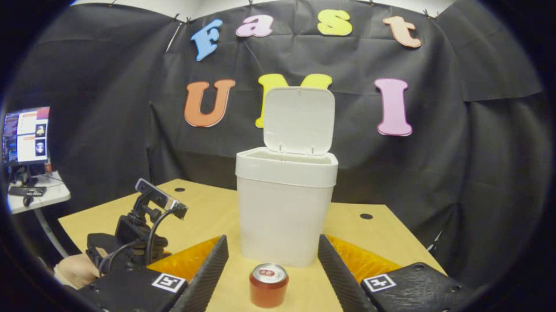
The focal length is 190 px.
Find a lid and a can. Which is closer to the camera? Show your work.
Lid: pixel (300, 106), depth ≈ 48.8 cm
Can: pixel (269, 278), depth ≈ 23.2 cm
Depths: 23.2 < 48.8
Closer to the camera: can
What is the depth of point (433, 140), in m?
0.632
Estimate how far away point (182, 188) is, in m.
0.847
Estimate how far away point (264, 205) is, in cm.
35.5
